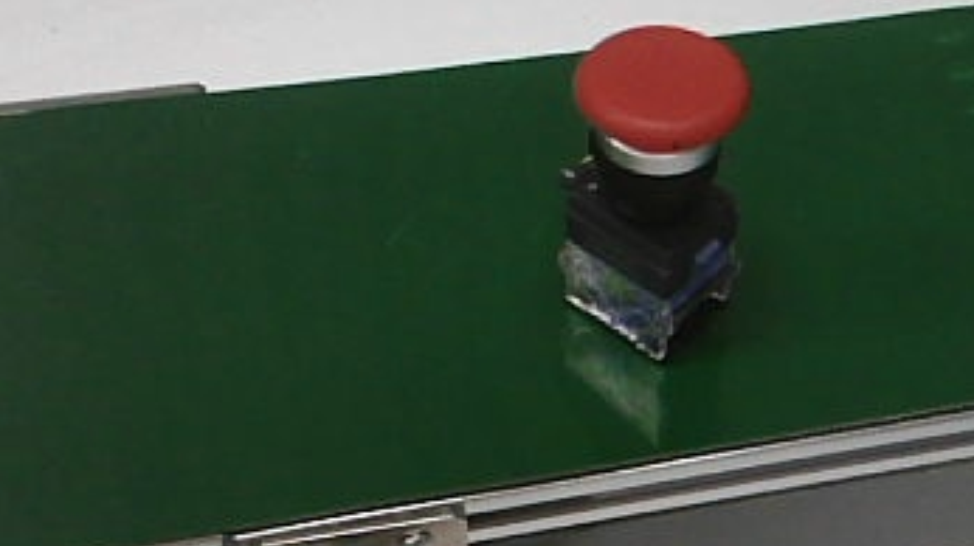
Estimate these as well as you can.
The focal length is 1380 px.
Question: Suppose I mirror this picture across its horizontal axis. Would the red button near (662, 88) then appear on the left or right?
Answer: right

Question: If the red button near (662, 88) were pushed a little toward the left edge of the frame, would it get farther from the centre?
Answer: no

